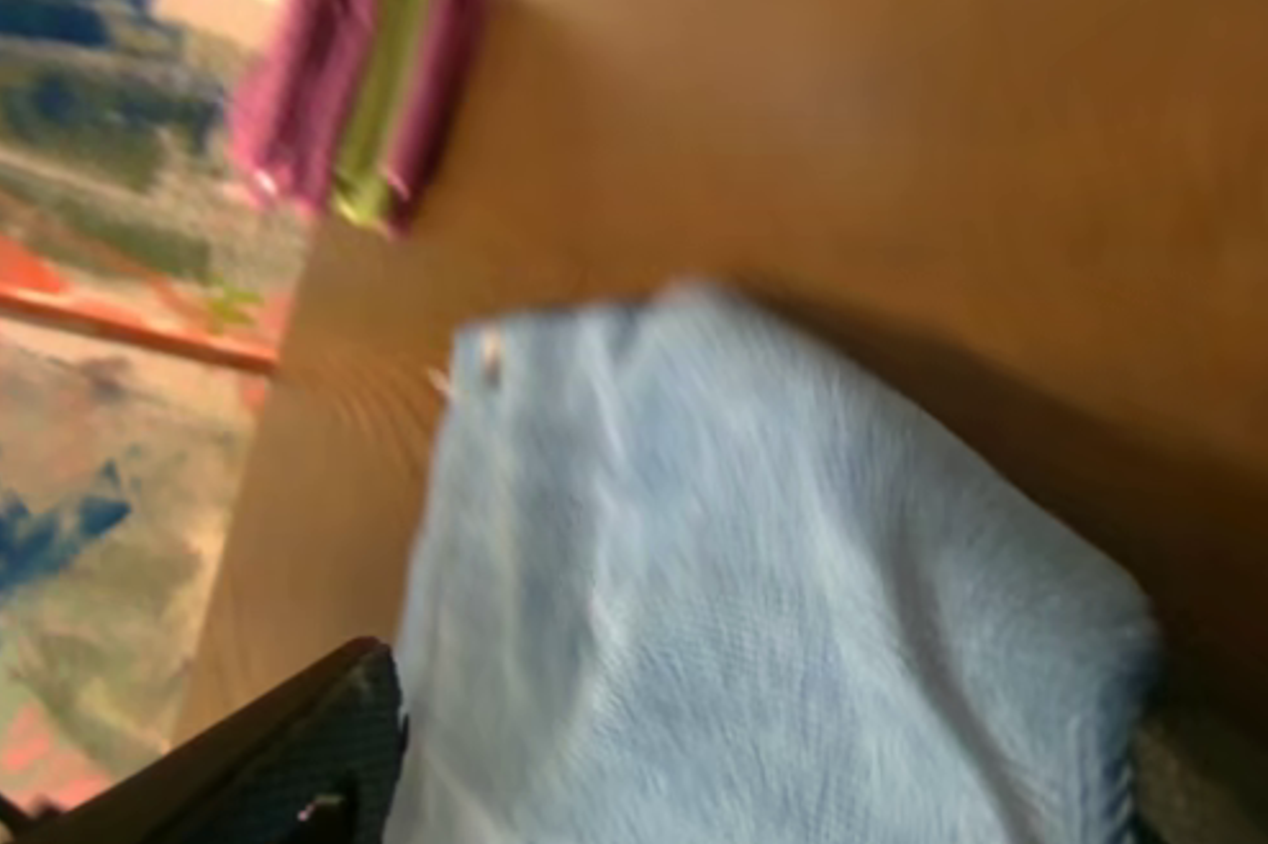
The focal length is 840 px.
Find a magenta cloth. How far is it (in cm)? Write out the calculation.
Position in the image: (296, 93)
Edge pixels: (264, 53), (358, 81)
Span in pixels = sqrt((358 - 264)^2 + (81 - 53)^2) = 98 px
True span: about 5.3 cm
Distance = focal length * true span / span in pixels = 840 * 5.3 / 98 = 45.4 cm
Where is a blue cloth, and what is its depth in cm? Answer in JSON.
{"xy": [771, 647], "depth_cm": 14.9}
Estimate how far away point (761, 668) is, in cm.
15.0
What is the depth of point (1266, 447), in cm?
9.4
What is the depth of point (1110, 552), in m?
0.106
